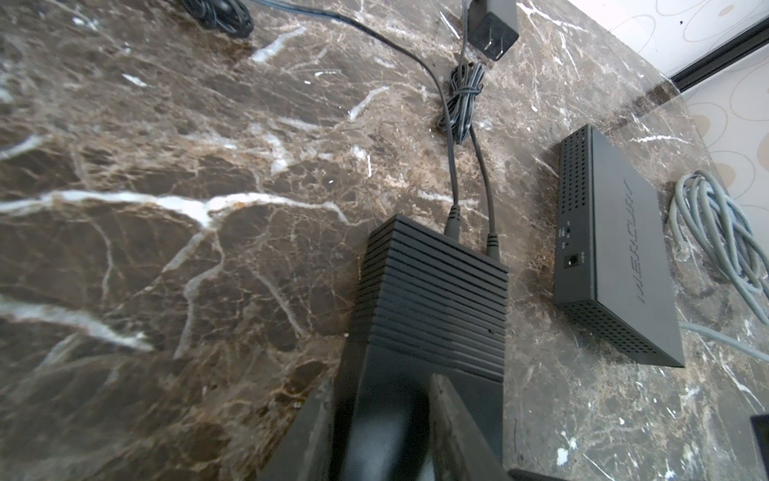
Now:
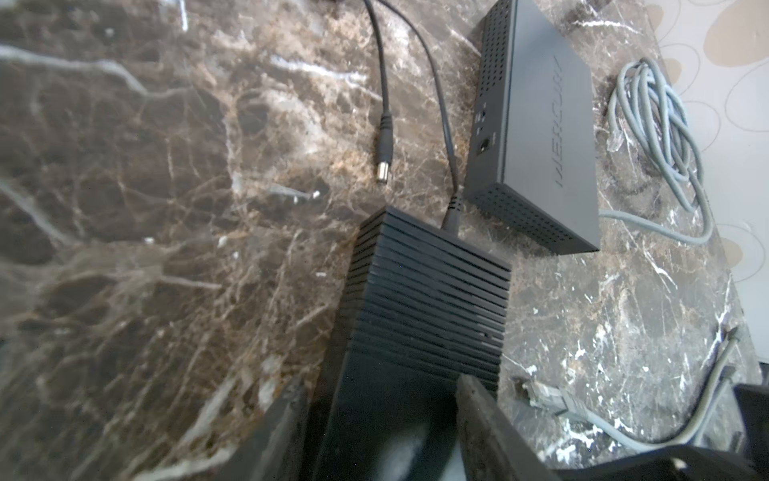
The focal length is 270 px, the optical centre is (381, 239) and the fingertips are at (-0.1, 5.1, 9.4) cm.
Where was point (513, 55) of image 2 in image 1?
[593, 184]
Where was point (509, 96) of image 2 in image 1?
[593, 221]
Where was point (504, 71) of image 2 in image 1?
[587, 198]
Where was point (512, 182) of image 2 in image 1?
[603, 299]
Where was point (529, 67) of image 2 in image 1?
[606, 193]
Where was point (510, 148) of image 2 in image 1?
[599, 268]
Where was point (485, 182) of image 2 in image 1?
[577, 297]
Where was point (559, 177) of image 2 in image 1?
[641, 293]
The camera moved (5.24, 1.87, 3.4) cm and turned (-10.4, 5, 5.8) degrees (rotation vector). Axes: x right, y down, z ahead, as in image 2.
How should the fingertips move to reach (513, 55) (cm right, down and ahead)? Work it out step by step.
In image 1: (593, 184)
Lens distortion: small, but non-square pixels can throw off triangulation
Depth ≈ 17.1 cm
Right of the camera ≈ 8.4 cm
Down from the camera ≈ -10.9 cm
Offset = (right, down, depth) − fingertips = (8.4, -10.9, 17.1) − (-0.1, 5.1, 9.4) = (8.5, -16.0, 7.7) cm
Would closing now pinch that exact spot? no
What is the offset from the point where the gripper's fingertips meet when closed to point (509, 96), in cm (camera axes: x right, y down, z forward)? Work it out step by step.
In image 1: (593, 221)
Lens distortion: small, but non-square pixels can throw off triangulation
Depth ≈ 16.1 cm
Right of the camera ≈ 7.7 cm
Down from the camera ≈ -8.0 cm
Offset = (right, down, depth) − fingertips = (7.7, -8.0, 16.1) − (-0.1, 5.1, 9.4) = (7.8, -13.1, 6.7) cm
Would closing now pinch that exact spot? no
